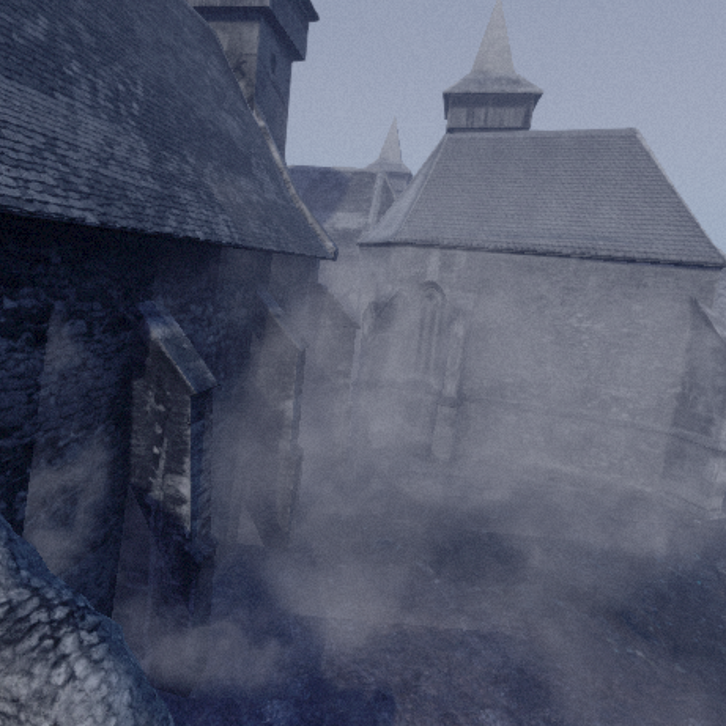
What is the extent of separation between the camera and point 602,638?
10408mm

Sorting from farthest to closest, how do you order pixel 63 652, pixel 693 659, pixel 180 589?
pixel 693 659
pixel 180 589
pixel 63 652

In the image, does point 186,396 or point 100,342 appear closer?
point 100,342

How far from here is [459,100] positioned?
24187 millimetres

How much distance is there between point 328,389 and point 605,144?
13.2 meters

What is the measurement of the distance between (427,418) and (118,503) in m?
13.3

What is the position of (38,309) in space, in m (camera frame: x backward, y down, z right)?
(-5.22, -0.59, -3.54)

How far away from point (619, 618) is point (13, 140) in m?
13.2

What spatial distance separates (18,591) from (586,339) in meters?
16.6

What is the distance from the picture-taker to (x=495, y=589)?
11.5m

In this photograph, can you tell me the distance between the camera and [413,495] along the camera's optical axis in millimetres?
15665

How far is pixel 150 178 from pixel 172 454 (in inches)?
159

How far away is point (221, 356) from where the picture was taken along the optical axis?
977 centimetres

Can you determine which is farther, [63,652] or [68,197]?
[68,197]

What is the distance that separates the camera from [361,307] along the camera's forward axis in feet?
68.2

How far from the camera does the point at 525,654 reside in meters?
9.69

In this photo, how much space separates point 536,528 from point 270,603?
796cm

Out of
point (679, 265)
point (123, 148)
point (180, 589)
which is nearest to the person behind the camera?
point (123, 148)

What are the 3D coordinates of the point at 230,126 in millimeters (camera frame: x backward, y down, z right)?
(-12198, -5976, -3357)

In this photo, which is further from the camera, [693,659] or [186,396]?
[693,659]

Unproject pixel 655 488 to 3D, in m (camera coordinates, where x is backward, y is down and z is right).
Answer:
(-16.86, 3.91, 9.17)

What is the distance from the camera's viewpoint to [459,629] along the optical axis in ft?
33.2

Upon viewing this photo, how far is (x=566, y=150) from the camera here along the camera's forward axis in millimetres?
18594
